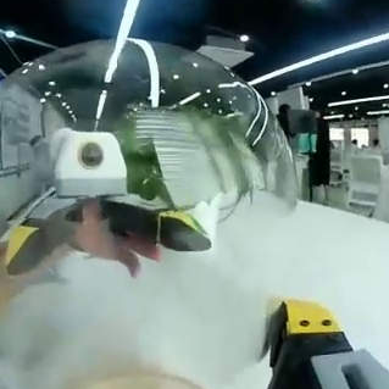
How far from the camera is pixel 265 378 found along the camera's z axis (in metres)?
0.224

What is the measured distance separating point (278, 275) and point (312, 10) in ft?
10.998

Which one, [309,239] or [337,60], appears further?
[337,60]

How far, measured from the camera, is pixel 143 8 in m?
2.562

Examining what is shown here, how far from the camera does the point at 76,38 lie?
2.907 m

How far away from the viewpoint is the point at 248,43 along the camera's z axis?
3.393m

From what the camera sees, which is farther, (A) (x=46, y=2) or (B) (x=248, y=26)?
(B) (x=248, y=26)

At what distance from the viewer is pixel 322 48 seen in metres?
3.204

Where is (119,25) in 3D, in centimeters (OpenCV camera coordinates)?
(-84.3, -220.4, 274.3)

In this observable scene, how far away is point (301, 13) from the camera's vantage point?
2.510 m

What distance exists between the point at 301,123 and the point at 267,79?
5.323 feet

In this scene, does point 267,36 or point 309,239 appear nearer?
point 309,239

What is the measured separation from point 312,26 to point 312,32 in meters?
0.146

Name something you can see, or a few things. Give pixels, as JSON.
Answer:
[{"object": "dome", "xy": [123, 194]}]

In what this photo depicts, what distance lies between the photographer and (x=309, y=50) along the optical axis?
334.7cm

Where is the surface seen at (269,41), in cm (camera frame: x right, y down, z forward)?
(125.1, -219.4, 330.5)

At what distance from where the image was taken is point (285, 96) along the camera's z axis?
439.5 cm

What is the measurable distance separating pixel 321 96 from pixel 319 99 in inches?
2.39
